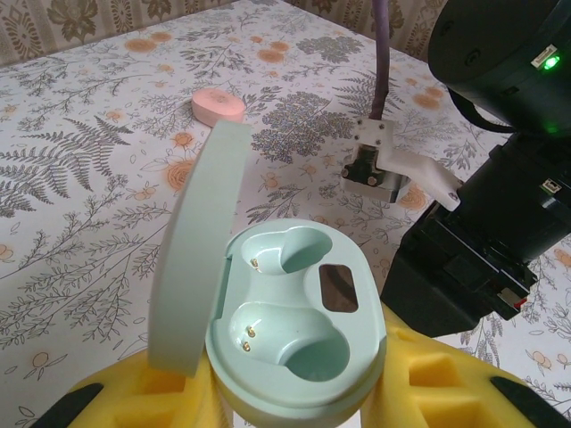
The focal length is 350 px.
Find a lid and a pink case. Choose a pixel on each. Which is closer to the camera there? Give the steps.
Lid: at (189, 269), depth: about 5.6 cm
Pink case: at (212, 104), depth: about 36.5 cm
Comparison: 5.6 < 36.5
Closer to the camera: lid
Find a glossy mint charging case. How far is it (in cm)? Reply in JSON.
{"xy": [296, 363], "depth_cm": 7.5}
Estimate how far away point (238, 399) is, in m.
0.064
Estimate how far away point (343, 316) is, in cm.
7.6
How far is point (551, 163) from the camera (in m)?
0.166
